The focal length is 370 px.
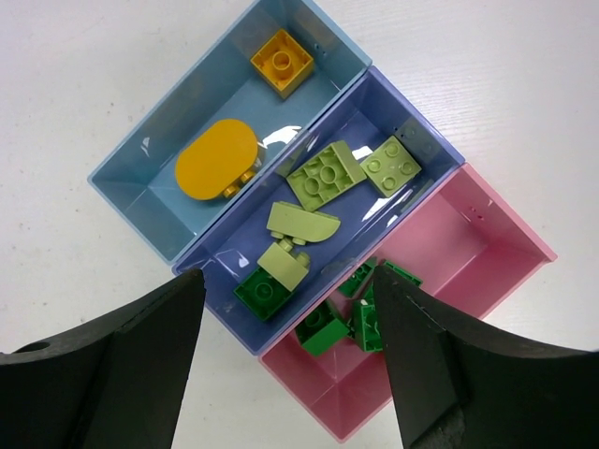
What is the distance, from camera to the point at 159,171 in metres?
0.286

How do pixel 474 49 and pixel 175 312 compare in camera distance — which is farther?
pixel 474 49

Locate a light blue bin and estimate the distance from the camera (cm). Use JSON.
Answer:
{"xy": [126, 182], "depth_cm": 25.7}

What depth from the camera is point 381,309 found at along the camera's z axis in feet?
0.437

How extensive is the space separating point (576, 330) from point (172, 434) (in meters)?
0.299

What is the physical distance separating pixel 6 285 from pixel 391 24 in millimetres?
375

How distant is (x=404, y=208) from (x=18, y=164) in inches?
12.05

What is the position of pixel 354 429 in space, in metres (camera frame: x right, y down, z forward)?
(0.032, 0.121, 0.219)

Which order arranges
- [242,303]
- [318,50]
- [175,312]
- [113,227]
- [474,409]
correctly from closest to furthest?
1. [474,409]
2. [175,312]
3. [318,50]
4. [242,303]
5. [113,227]

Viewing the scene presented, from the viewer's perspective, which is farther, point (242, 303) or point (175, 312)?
point (242, 303)

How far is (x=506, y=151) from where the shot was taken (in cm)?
27.2

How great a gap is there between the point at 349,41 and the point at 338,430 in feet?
0.749

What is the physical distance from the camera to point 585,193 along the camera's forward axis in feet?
0.888

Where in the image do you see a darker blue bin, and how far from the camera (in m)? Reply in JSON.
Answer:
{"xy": [426, 140], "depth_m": 0.215}

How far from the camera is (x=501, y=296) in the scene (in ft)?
0.689

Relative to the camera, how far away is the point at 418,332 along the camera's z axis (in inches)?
3.55

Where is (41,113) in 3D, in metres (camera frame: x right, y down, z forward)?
(-0.209, -0.092, 0.295)

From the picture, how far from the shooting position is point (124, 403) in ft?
0.270

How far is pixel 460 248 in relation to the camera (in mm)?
275

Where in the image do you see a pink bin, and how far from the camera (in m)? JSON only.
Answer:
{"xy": [496, 243], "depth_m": 0.257}
